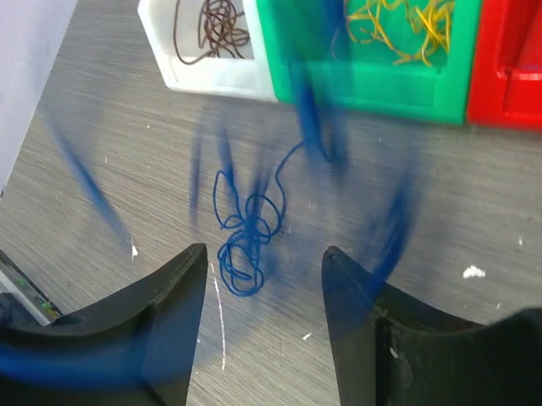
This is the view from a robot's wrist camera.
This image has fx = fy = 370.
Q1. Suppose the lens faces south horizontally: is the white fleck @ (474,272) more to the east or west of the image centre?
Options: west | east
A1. west

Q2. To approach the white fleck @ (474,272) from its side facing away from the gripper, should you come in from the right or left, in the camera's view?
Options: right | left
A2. right

